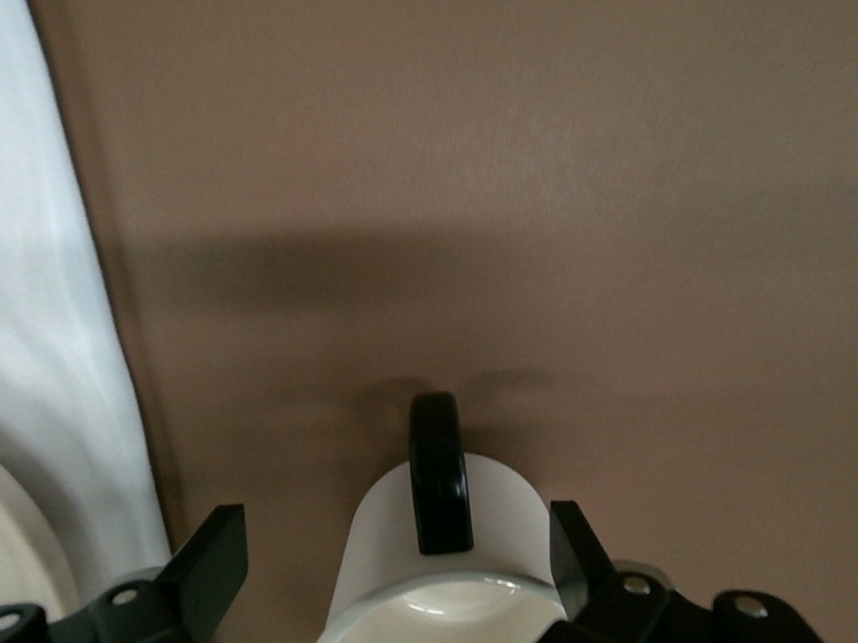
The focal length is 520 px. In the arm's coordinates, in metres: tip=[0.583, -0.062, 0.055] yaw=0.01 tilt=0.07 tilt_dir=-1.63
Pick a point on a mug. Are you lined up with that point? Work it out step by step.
Mug: at (443, 564)
Spot straight below the gripper: (406, 435)
Offset right in the image ≈ 0.014 m
Offset up in the image ≈ -0.009 m
Image right, in the arm's axes = (cos(yaw), sin(yaw)) = (cos(0.01), sin(0.01)) = (1.000, 0.010)
Image up, in the arm's axes = (-sin(yaw), cos(yaw)) = (-0.010, 1.000)
Move = offset right * image right + offset up * image up = 0.014 * (1.000, 0.010) + (-0.009) * (-0.010, 1.000) = (0.014, -0.009) m
New position = tip + move = (0.583, -0.062) + (0.014, -0.009) = (0.597, -0.071) m
Length of the move = sqrt(0.014^2 + (-0.009)^2) = 0.017 m
Lined up (within 0.02 m)? 0.017 < 0.02, so yes
